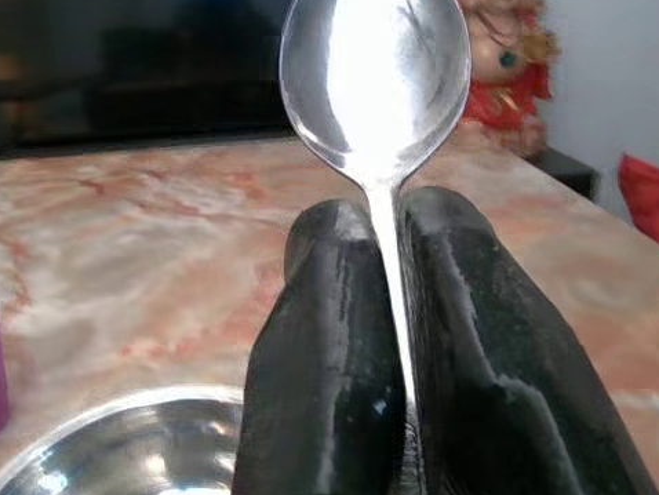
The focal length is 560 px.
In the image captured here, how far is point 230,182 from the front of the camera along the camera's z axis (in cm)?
74.5

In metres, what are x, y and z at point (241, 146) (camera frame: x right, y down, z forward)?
(-0.147, -0.168, 0.924)

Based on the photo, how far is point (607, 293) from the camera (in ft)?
1.481

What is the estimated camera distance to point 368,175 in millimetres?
115

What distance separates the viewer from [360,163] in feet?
0.380

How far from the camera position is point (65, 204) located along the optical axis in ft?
2.310

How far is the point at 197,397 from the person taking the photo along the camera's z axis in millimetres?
264

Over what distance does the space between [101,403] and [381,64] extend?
0.997 feet

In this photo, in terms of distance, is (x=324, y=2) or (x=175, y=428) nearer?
(x=324, y=2)

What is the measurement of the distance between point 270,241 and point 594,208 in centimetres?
36.0

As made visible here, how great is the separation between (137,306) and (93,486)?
21.9cm

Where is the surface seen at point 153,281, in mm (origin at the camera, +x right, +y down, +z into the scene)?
(-157, 31, 491)

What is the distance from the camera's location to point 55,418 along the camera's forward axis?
33.1 centimetres

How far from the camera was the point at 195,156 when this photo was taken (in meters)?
0.882

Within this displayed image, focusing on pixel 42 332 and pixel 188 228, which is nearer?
pixel 42 332

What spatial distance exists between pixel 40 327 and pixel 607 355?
411 millimetres

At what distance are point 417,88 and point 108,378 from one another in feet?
1.052

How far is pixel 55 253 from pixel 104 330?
0.185 metres

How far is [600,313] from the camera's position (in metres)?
0.422

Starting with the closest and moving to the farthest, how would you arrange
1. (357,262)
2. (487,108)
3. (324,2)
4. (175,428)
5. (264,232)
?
1. (357,262)
2. (324,2)
3. (175,428)
4. (264,232)
5. (487,108)

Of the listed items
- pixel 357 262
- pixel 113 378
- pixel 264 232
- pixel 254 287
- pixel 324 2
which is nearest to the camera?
pixel 357 262

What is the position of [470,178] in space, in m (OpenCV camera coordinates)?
(0.184, -0.090, 0.737)
